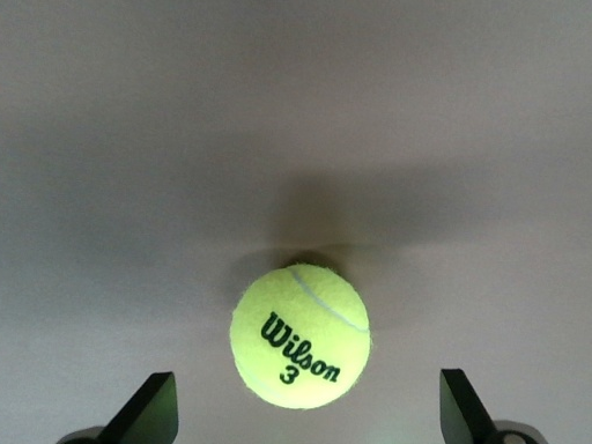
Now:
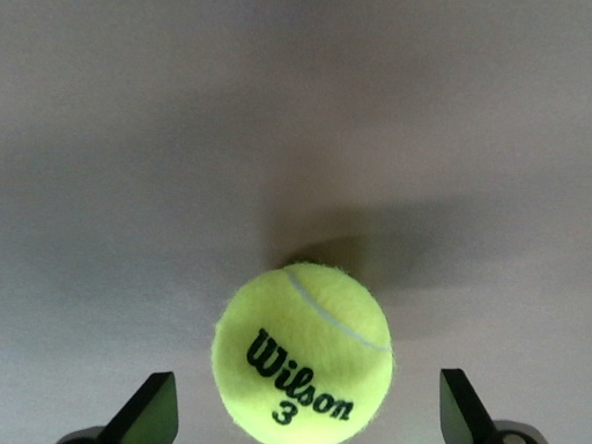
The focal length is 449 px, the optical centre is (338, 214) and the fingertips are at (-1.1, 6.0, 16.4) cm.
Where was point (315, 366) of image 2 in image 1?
[313, 340]
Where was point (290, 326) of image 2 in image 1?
[294, 310]
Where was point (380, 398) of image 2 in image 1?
[361, 367]
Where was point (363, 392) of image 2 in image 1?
[348, 361]
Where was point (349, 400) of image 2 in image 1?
[337, 366]
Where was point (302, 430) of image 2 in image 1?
[301, 389]
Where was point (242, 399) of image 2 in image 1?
[255, 365]
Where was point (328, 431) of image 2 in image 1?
[321, 391]
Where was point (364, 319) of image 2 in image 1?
[349, 306]
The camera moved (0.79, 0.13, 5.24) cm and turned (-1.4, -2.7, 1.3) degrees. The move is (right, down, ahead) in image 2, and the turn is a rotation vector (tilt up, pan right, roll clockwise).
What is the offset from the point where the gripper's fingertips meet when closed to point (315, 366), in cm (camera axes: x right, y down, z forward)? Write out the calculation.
In image 1: (313, 340)
Lens distortion: small
Without the rotation = (313, 340) rotated by (1.4, 2.7, -1.3) degrees = (337, 328)
Parallax in y = 328 − 366 = -38 px
Pixels from centre = 328 − 214 = 114 px
Depth = (focal length × move down − pixels from centre × move ahead) / parallax = (449 × 0.13 − 114 × 5.24) / (-38) = (58.37 − 597.36) / (-38) = -538.99 / (-38) = 14.2 cm
Right of the camera = (x − centre x) × depth / focal length = (315 − 338) × 14.2 / 449 = -0.7 cm
Down from the camera = (y − centre y) × depth / focal length = (366 − 214) × 14.2 / 449 = 4.8 cm
Offset = (right, down, depth) − fingertips = (-0.7, 4.8, 14.2) − (-1.1, 6.0, 16.4) = (0.4, -1.2, -2.2) cm
Between the fingers? maybe
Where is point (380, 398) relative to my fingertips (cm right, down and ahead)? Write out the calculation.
In image 1: (361, 367)
Lens distortion: small
Without the rotation = (361, 367) rotated by (1.4, 2.7, -1.3) degrees = (385, 355)
Parallax in y = 355 − 398 = -43 px
Pixels from centre = 355 − 214 = 141 px
Depth = (focal length × move down − pixels from centre × move ahead) / parallax = (449 × 0.13 − 141 × 5.24) / (-43) = (58.37 − 738.84) / (-43) = -680.47 / (-43) = 15.8 cm
Right of the camera = (x − centre x) × depth / focal length = (380 − 338) × 15.8 / 449 = 1.5 cm
Down from the camera = (y − centre y) × depth / focal length = (398 − 214) × 15.8 / 449 = 6.5 cm
Offset = (right, down, depth) − fingertips = (1.5, 6.5, 15.8) − (-1.1, 6.0, 16.4) = (2.6, 0.5, -0.6) cm
Between the fingers? maybe
